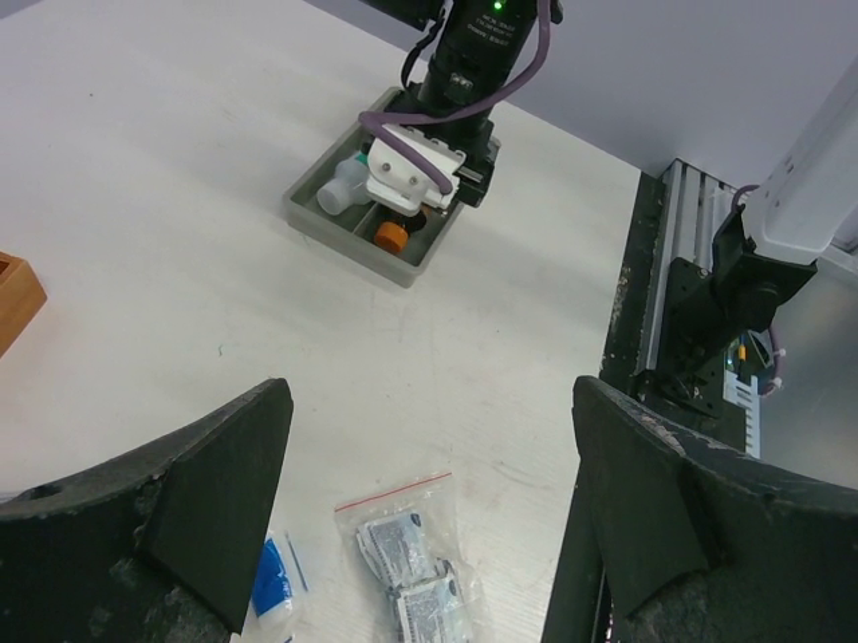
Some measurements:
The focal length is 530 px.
Input: Lateral shift needed to align the end effector with the grey tray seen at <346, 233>? Answer in meters.
Output: Just about 0.076 metres to the left.
Input: The bottle seen at <343, 190> is to the right of the end effector, true? True or false?
Output: false
Input: How much further along its pointing direction must the tool tip go to reach the level of the grey tray? Answer in meters.
Output: Around 0.275 metres forward.
